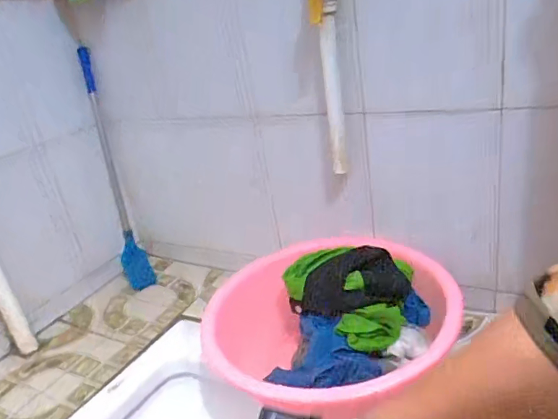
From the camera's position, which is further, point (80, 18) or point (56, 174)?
point (56, 174)

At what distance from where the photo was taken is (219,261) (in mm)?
1133

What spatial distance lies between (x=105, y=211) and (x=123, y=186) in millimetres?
82

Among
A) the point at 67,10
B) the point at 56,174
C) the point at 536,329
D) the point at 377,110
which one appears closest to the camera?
the point at 536,329

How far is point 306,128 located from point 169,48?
31.0cm

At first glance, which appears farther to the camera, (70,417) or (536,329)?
(70,417)

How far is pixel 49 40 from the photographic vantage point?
93.2 centimetres

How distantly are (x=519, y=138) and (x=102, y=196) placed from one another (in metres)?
0.86

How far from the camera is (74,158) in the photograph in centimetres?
104.9

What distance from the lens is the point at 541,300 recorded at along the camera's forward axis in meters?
0.30

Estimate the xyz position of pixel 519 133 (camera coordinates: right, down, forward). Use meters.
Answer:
(0.384, -0.122, 0.769)

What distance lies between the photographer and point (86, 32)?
38.61 inches

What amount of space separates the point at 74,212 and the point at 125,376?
453 mm

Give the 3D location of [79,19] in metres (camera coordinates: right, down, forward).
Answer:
(-0.398, -0.379, 0.961)

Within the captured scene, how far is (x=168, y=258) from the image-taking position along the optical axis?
1195 mm

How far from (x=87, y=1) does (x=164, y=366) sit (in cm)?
69.5

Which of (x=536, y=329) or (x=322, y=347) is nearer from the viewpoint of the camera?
(x=536, y=329)

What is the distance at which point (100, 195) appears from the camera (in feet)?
3.60

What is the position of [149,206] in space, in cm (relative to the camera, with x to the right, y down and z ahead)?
(-29.9, -0.7, 110.9)

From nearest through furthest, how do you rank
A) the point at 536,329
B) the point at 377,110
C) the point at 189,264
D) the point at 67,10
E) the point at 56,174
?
the point at 536,329, the point at 377,110, the point at 67,10, the point at 56,174, the point at 189,264

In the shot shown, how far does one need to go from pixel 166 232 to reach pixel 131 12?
495mm

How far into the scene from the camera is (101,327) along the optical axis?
3.253 feet

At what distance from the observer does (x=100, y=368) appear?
86.9cm
